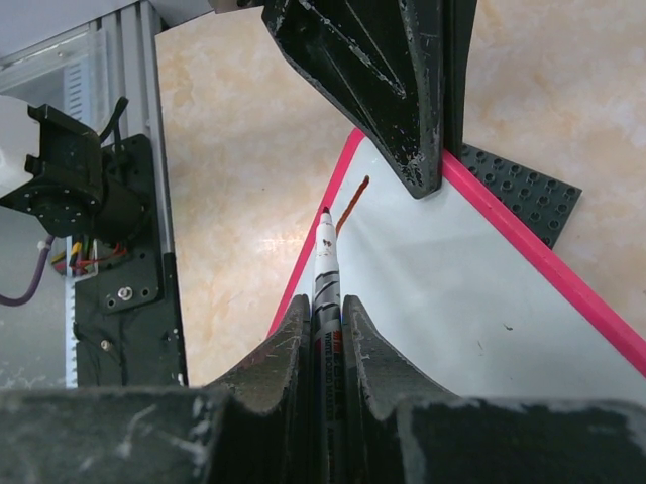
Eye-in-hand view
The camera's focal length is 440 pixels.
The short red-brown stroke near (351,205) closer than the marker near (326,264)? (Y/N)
N
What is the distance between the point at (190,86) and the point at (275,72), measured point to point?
The 3D distance between the point at (190,86) and the point at (275,72) comes to 0.11 metres.
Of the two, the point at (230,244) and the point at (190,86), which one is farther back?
Depth comparison of the point at (230,244) and the point at (190,86): the farther is the point at (190,86).
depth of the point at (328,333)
The depth at the point at (328,333) is 0.11 metres.
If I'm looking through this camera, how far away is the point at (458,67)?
The camera is separated from the point at (458,67) by 0.14 metres.
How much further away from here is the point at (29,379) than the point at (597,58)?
From the camera, the point at (29,379) is more distant than the point at (597,58) by 0.07 metres.
